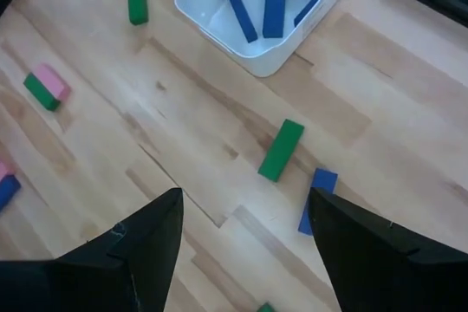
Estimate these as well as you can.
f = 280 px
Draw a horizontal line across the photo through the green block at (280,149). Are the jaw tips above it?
no

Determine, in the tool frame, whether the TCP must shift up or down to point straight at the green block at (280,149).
down

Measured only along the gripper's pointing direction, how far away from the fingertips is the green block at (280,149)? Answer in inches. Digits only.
9

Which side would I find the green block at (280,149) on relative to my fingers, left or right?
right

